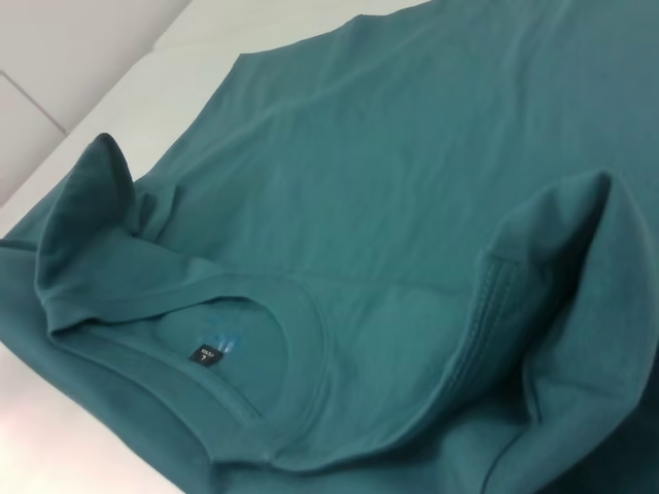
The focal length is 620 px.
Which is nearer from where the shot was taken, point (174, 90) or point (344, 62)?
point (344, 62)

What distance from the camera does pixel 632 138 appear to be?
12.83 inches

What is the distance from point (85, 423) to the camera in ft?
1.377

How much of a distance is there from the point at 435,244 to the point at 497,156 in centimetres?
6.8

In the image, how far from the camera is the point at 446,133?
40.2cm

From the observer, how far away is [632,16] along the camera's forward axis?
37.6 cm

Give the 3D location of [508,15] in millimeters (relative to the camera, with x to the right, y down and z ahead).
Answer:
(124, -167, 451)

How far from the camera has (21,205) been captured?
2.668ft

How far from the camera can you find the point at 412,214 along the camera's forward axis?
14.56 inches

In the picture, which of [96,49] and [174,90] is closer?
[174,90]

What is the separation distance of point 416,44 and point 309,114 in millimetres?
101

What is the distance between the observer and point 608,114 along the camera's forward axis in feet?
1.130

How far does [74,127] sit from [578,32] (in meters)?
0.788

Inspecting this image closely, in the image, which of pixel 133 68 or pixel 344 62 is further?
pixel 133 68

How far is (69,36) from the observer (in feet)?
3.051

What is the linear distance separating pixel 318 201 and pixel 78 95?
2.237 feet

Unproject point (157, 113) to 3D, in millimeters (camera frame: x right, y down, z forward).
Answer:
(-214, -163, 752)

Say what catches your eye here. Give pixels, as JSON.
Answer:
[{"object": "label", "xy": [207, 355]}]
